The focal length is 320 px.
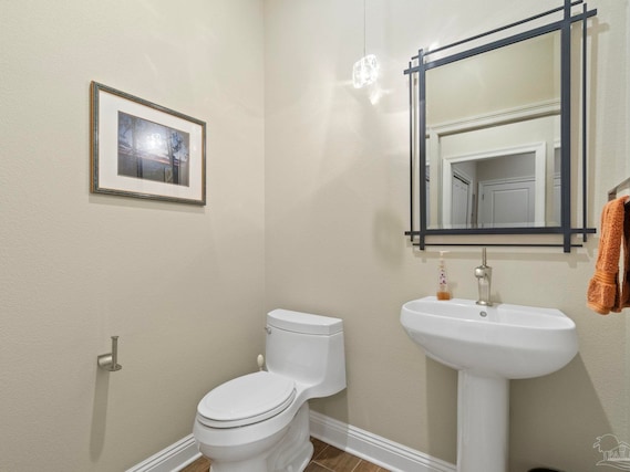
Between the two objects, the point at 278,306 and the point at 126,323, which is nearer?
the point at 126,323

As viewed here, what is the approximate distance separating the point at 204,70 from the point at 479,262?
5.56ft

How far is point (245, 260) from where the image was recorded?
197 centimetres

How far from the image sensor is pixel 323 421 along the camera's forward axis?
184cm

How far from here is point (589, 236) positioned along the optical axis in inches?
49.1

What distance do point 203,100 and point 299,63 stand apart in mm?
640

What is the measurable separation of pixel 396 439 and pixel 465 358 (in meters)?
0.77

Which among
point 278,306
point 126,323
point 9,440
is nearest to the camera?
point 9,440

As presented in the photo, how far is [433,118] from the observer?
154 centimetres

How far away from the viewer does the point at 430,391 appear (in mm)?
1527

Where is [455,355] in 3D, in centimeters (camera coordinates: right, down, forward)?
(49, 42, 116)

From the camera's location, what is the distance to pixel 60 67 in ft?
3.87

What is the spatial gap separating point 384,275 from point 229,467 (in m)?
1.07

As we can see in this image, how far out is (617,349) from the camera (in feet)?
3.93

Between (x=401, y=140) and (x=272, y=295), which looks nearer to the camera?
(x=401, y=140)

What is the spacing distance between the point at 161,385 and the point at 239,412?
0.52 metres

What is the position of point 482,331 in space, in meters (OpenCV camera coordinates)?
(0.55, 0.31, 1.08)

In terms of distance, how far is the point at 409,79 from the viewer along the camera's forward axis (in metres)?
1.59

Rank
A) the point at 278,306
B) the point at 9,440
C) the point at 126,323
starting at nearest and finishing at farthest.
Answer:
the point at 9,440 → the point at 126,323 → the point at 278,306

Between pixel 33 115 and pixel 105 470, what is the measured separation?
1432mm

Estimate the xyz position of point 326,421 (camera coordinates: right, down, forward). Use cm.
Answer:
(6, 106, 183)

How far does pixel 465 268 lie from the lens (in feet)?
4.80
